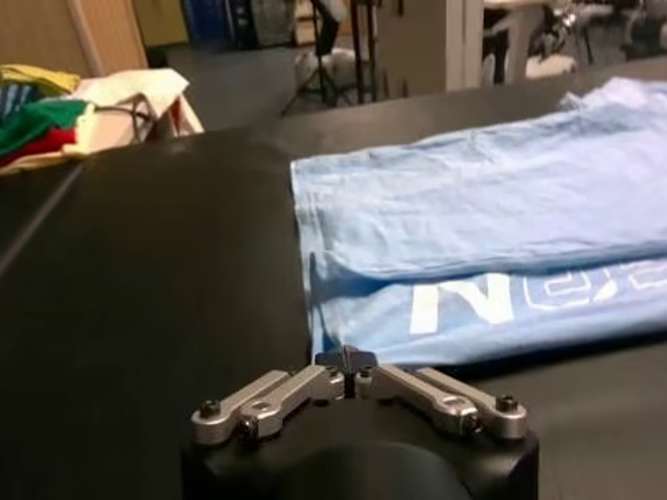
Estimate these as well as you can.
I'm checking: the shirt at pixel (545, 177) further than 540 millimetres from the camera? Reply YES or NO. NO
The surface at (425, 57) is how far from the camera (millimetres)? 1434
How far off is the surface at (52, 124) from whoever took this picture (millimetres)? 578
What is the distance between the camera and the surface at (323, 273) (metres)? 0.294
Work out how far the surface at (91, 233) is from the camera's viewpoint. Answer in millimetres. 411
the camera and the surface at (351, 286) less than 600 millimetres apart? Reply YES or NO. YES
